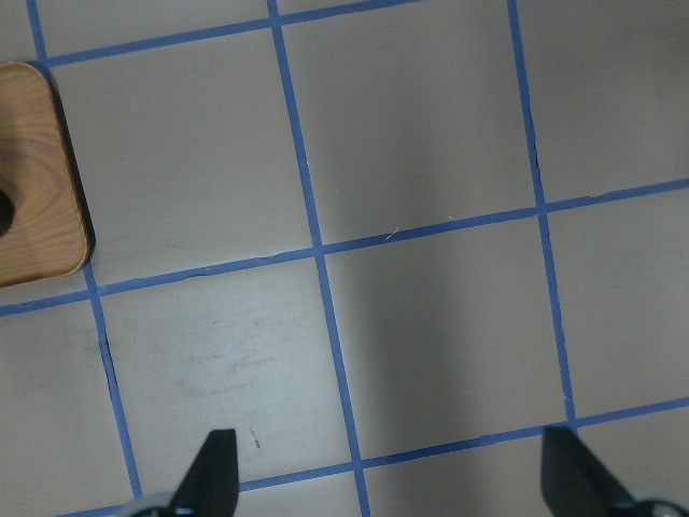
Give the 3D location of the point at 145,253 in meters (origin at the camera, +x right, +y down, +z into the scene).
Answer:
(-0.213, -0.004, 0.521)

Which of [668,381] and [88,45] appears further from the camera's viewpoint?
[668,381]

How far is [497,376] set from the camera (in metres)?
0.54

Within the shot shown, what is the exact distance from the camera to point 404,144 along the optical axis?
1.704 ft

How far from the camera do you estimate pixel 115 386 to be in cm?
53.1

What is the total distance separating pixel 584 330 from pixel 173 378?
17.48 inches

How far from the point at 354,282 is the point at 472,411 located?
0.627 feet

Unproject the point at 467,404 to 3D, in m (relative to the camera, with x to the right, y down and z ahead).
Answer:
(0.129, 0.160, 0.541)

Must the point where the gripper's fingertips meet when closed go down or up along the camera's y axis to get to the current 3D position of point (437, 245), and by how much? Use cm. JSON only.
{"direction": "up", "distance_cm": 7.2}

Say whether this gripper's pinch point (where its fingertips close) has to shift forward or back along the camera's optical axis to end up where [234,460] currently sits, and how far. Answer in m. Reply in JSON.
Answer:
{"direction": "back", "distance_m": 0.019}

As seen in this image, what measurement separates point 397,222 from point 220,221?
18.6 centimetres

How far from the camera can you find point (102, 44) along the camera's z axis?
0.51 m

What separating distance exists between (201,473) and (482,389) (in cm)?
46.6

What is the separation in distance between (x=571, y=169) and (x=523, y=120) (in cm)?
7.3

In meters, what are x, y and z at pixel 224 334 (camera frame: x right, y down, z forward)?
(-0.133, 0.082, 0.529)

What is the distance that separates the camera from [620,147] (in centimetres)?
52.4

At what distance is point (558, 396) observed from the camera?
1.782 feet

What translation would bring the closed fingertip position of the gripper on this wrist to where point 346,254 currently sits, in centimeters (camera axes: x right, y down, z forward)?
(-1.5, -6.1, 36.6)

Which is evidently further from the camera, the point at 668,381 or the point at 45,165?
the point at 668,381

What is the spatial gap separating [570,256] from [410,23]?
0.972ft

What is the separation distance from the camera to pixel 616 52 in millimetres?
517

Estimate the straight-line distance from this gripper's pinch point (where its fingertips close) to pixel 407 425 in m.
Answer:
0.40

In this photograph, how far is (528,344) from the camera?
0.54 m

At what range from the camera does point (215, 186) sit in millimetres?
518
